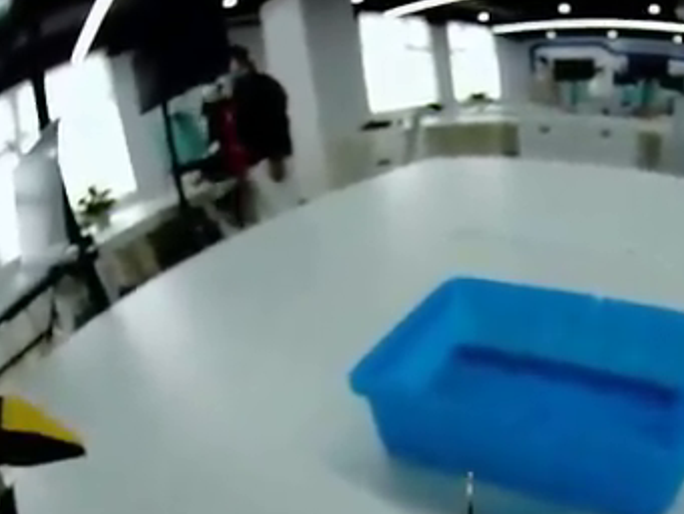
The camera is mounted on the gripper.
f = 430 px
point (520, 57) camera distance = 5.376m
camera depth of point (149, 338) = 0.477m
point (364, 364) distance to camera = 0.215m
